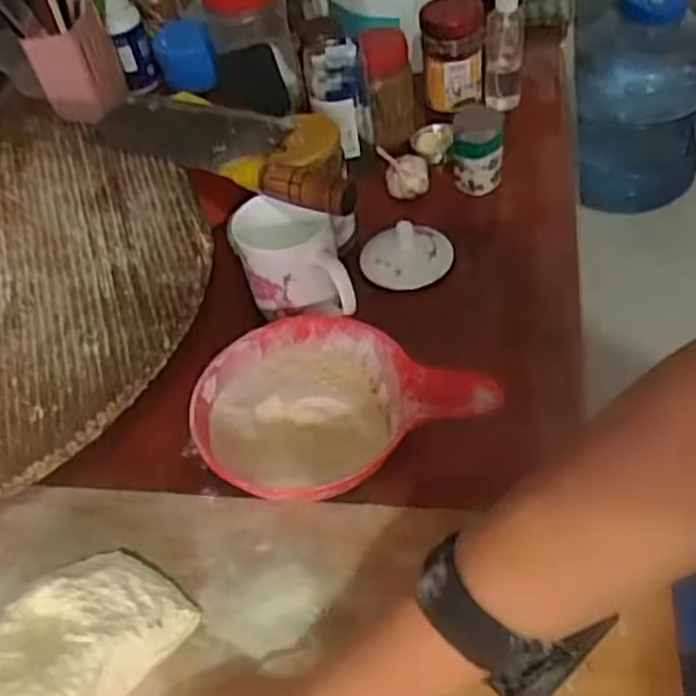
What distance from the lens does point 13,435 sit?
48.6 centimetres

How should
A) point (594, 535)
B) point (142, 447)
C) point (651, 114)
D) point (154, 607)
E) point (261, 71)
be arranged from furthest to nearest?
point (651, 114), point (261, 71), point (142, 447), point (154, 607), point (594, 535)

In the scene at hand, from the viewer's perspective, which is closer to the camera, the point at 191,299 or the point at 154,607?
the point at 154,607

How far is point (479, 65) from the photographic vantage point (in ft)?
2.77

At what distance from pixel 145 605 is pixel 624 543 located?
0.30 m

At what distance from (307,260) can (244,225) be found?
8.6 cm

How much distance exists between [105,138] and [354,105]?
234 mm

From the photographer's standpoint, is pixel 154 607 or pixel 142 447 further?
pixel 142 447

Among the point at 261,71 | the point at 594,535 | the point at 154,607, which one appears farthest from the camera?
the point at 261,71

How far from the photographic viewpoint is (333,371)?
2.033 feet

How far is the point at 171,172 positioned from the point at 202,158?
4.5 cm

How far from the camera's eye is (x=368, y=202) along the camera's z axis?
0.79 m

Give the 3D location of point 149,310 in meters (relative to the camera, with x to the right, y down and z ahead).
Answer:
(-0.142, -0.026, 0.556)

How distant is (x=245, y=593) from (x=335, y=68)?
0.48 meters

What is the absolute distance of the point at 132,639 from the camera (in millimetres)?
436

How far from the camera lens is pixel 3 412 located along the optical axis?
0.50 metres

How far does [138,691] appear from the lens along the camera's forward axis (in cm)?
45.4

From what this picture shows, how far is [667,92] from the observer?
136.3cm

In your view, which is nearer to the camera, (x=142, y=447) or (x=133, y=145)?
(x=142, y=447)

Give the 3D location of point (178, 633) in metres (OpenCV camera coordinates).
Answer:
(-0.105, 0.176, 0.456)

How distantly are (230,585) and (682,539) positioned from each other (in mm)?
307

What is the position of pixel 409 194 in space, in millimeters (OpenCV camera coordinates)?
(61, -152, 793)

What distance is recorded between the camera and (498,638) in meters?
0.31
